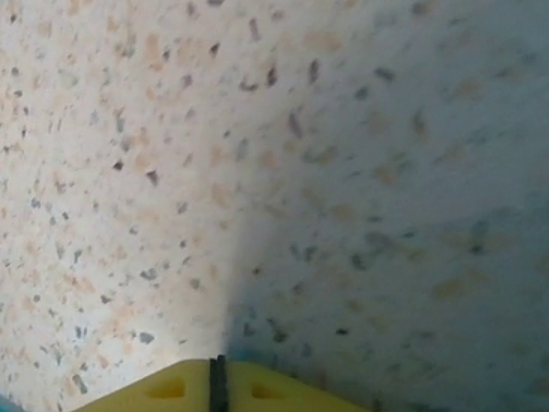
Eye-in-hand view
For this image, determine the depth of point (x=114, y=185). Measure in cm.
10.3 centimetres.
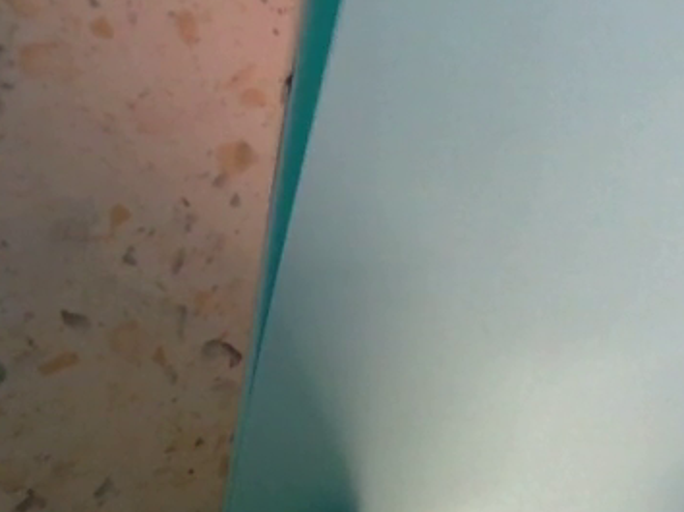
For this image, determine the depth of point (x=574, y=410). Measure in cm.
11.0 centimetres.
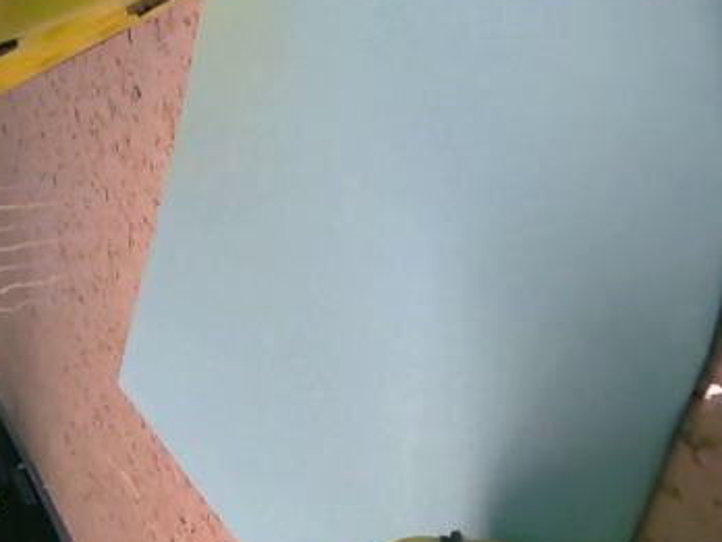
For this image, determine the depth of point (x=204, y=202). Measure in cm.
15.2 centimetres.
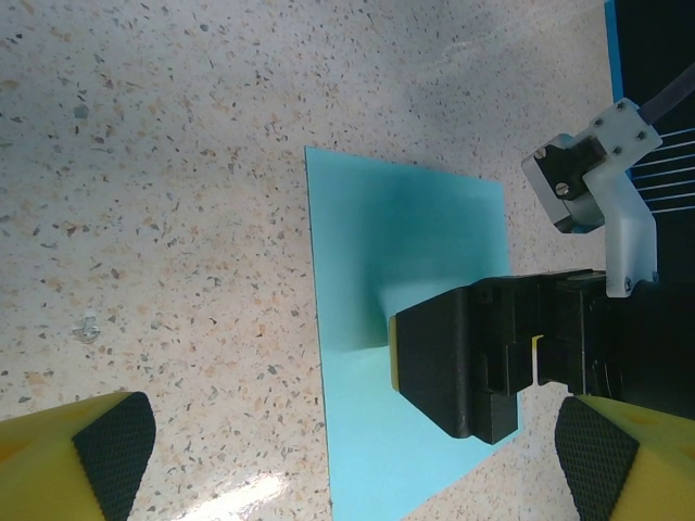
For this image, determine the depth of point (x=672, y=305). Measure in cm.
15.1 centimetres.
